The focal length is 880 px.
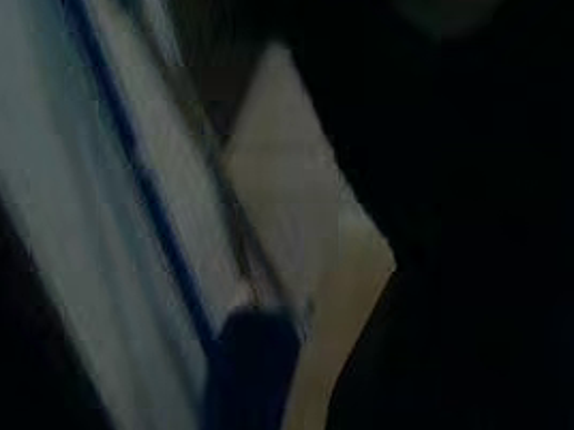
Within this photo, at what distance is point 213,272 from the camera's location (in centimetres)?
104.9

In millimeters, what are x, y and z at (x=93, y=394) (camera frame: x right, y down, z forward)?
(-157, 147, 806)

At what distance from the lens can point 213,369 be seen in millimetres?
1046

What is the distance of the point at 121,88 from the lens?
33.33 inches

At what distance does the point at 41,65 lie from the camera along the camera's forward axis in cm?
75.0

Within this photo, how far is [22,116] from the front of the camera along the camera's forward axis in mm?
721

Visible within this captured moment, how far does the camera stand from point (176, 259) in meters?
0.927

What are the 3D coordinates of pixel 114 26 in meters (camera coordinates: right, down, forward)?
(-0.155, -0.174, 0.832)

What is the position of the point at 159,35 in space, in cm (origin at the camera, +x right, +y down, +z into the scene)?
(-12.4, -18.0, 89.7)

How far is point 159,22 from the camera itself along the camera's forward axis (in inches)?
35.64

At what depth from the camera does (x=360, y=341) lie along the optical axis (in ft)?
0.321

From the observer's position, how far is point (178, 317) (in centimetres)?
97.0
